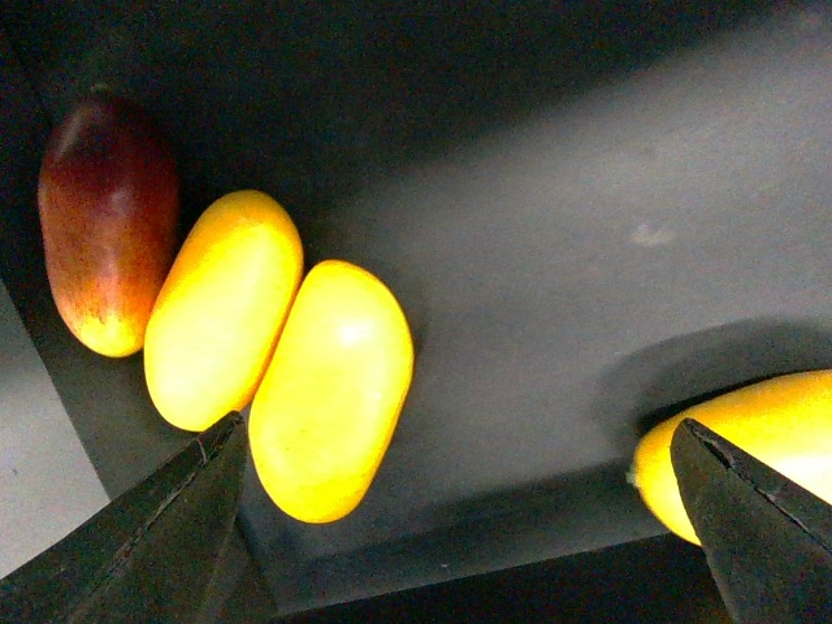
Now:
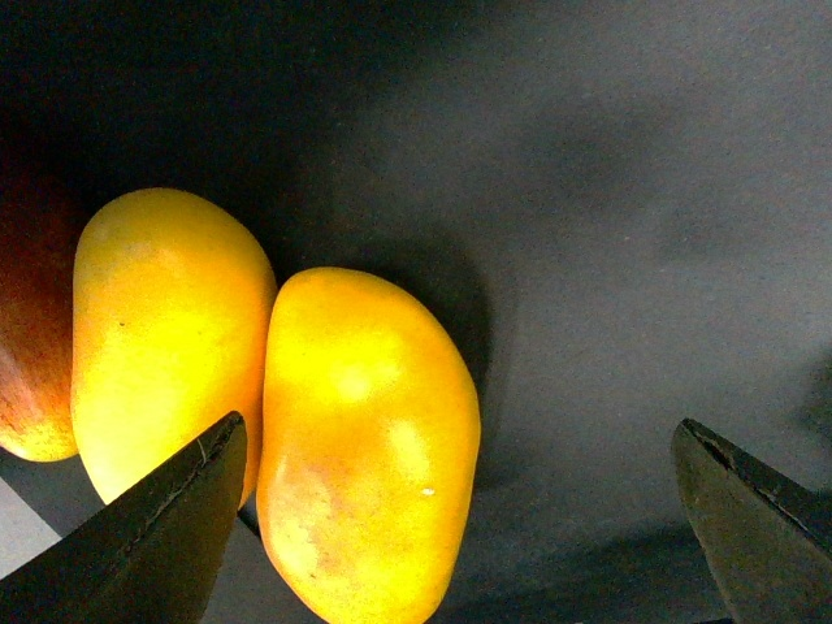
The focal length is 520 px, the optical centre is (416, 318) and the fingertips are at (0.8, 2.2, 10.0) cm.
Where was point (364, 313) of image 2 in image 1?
[361, 294]
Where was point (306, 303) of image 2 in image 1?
[329, 279]
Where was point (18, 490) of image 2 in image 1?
[51, 368]
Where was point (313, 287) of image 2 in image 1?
[336, 270]
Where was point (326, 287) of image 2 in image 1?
[343, 272]
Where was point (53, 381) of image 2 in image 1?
[137, 296]
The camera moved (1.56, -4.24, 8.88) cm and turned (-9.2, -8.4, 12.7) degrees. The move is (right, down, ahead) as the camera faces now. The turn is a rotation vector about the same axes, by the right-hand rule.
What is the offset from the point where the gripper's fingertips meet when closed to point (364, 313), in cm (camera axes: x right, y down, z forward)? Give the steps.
Match in image 1: (361, 294)
Lens distortion: small
Without the rotation = (361, 294) rotated by (9.2, 8.4, -12.7) degrees = (423, 214)
Disparity in y = 214 - 313 = -99 px
Pixels from centre = 214 - 318 = -104 px
Depth = (focal length × move down - pixels from centre × move ahead) / disparity = (520 × (-4.24) - (-104) × 8.88) / (-99) = (-2204.8 - (-923.52)) / (-99) = -1281.28 / (-99) = 12.9 cm
Right of the camera = (x - centre x) × depth / focal length = (364 - 416) × 12.9 / 520 = -1.3 cm
Down from the camera = (y - centre y) × depth / focal length = (313 - 318) × 12.9 / 520 = -0.1 cm
From the fingertips = (right, down, depth) - fingertips = (-1.3, -0.1, 12.9) - (0.8, 2.2, 10.0) = (-2.1, -2.3, 2.9) cm
Between the fingers? no
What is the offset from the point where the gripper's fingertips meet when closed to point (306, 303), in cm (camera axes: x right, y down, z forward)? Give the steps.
Match in image 1: (329, 279)
Lens distortion: small
Without the rotation = (329, 279) rotated by (9.2, 8.4, -12.7) degrees = (389, 207)
Disparity in y = 207 - 303 = -96 px
Pixels from centre = 207 - 318 = -111 px
Depth = (focal length × move down - pixels from centre × move ahead) / disparity = (520 × (-4.24) - (-111) × 8.88) / (-96) = (-2204.8 - (-985.68)) / (-96) = -1219.12 / (-96) = 12.7 cm
Right of the camera = (x - centre x) × depth / focal length = (306 - 416) × 12.7 / 520 = -2.7 cm
Down from the camera = (y - centre y) × depth / focal length = (303 - 318) × 12.7 / 520 = -0.4 cm
From the fingertips = (right, down, depth) - fingertips = (-2.7, -0.4, 12.7) - (0.8, 2.2, 10.0) = (-3.5, -2.6, 2.7) cm
Between the fingers? no
